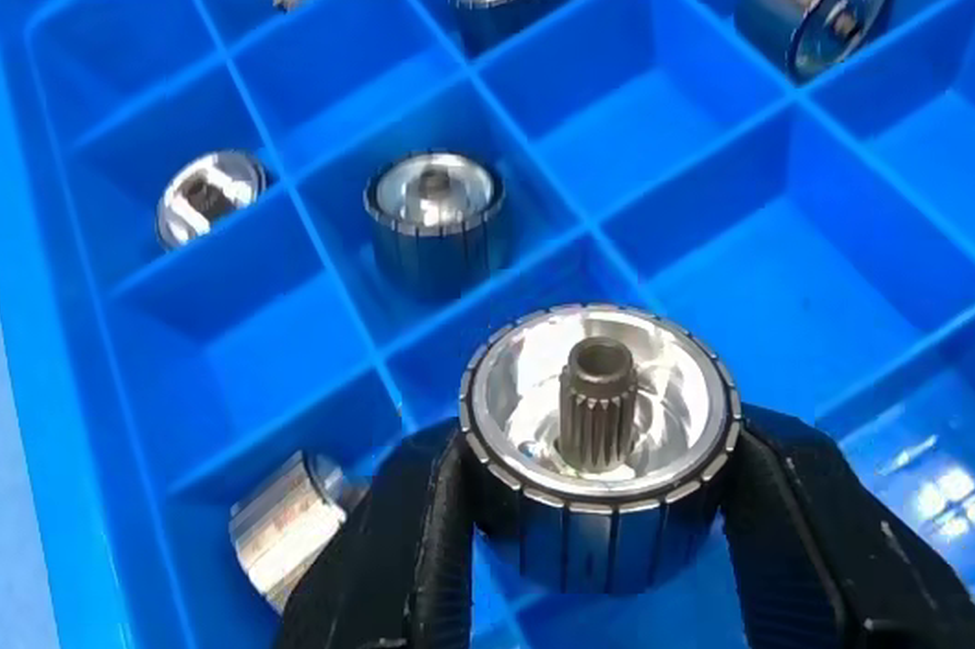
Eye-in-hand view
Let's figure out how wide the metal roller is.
About 1.3in.
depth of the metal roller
About 3.6in.
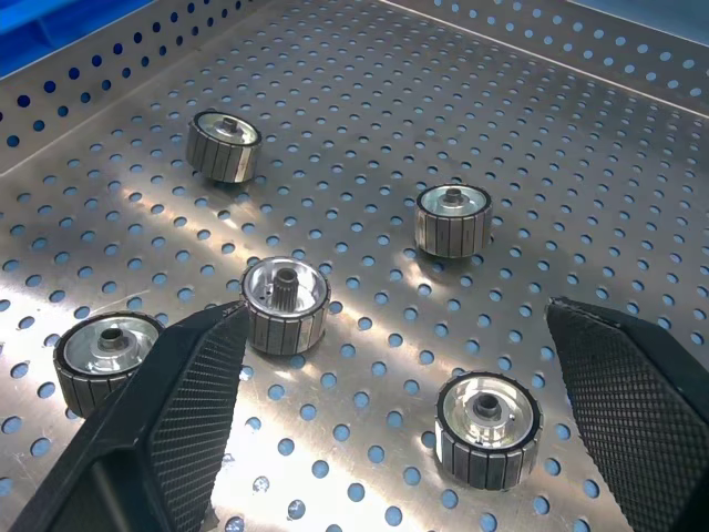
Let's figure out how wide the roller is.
About 1.5in.
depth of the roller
About 6.4in.
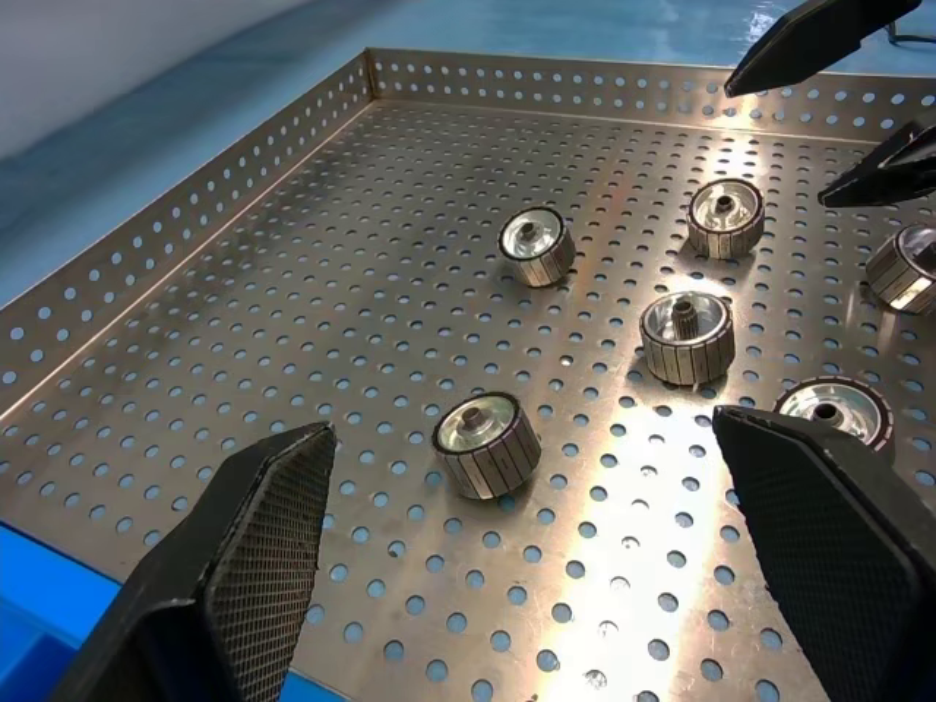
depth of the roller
About 8.2in.
